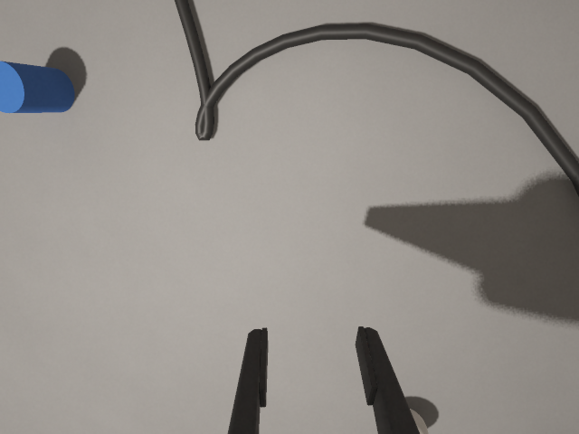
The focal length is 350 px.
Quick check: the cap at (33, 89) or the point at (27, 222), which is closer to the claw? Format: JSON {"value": "cap at (33, 89)"}
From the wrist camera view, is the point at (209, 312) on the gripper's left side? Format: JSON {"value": true}
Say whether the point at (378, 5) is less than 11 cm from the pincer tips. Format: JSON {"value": false}
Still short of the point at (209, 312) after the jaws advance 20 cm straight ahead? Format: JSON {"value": false}
